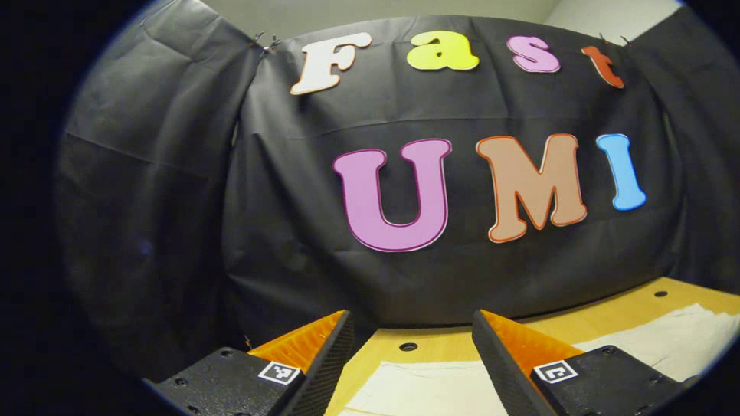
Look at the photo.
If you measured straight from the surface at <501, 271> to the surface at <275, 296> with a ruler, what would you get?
About 65.8 centimetres.
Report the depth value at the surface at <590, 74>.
About 45.1 centimetres.
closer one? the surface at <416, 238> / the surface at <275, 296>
The surface at <416, 238>.
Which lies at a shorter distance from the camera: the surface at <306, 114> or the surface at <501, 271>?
The surface at <501, 271>.
